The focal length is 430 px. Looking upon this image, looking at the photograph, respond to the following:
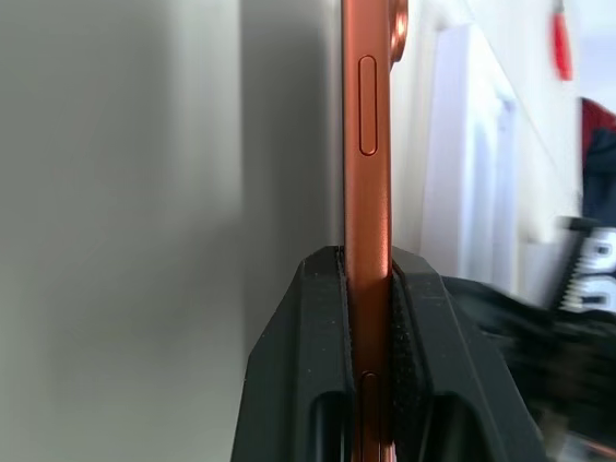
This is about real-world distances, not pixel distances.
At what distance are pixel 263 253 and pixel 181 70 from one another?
0.176ft

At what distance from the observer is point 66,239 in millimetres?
85

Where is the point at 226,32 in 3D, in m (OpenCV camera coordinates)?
(-0.022, -0.055, 0.117)

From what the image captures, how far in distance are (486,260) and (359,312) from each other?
0.744ft

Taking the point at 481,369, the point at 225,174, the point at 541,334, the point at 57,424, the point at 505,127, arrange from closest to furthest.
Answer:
the point at 481,369 < the point at 57,424 < the point at 225,174 < the point at 541,334 < the point at 505,127

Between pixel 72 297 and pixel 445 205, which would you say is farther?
pixel 445 205

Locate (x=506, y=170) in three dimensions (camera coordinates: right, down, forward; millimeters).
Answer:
(146, -44, 312)

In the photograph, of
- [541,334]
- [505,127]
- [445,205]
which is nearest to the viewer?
[541,334]

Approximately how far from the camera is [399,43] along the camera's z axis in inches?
3.63

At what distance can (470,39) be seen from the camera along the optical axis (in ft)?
0.755

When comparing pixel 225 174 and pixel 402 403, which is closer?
pixel 402 403

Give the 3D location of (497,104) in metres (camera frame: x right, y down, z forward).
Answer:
(0.136, -0.091, 0.304)

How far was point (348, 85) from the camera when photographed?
0.079 metres

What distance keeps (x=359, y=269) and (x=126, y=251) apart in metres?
0.051

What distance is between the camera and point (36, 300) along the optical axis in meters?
0.083

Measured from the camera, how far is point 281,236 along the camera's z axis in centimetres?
13.2

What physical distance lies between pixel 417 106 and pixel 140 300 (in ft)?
0.557

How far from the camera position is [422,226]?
0.709ft

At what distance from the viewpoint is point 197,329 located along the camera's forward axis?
10.6cm

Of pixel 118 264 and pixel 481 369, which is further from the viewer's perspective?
pixel 118 264

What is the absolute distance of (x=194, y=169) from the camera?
4.21 inches

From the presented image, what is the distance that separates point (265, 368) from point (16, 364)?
5.2cm

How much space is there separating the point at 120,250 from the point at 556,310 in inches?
6.50
